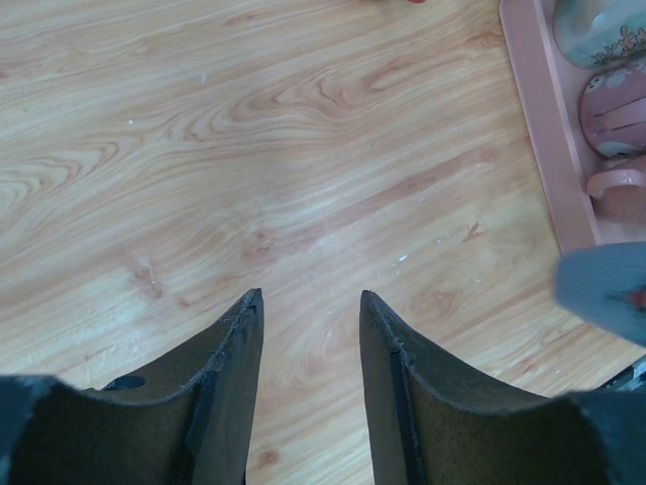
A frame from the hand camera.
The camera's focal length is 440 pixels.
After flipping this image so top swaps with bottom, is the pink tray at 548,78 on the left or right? right
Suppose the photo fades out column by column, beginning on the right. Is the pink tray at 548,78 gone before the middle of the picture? yes
